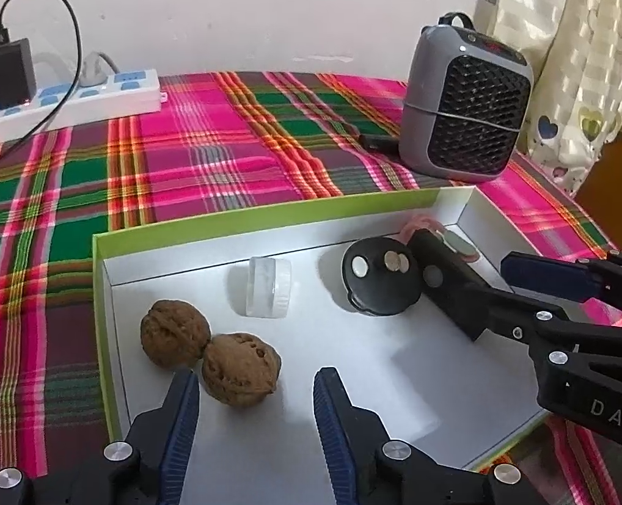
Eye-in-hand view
the surface at [215, 80] z-depth (cm): 41.4
the surface at [117, 105] range from camera (cm): 30.3
dist the surface at [415, 44] to the surface at [294, 157] (cm): 45.0
deeper of the surface at [415, 44] and the surface at [198, 228]: surface at [415, 44]
extra depth of the surface at [554, 107] over the surface at [199, 54] (cm): 14.5
the surface at [198, 228] to the surface at [554, 107] dist (cm): 75.8
Distance (the surface at [215, 80], the surface at [199, 54]) (cm): 9.0
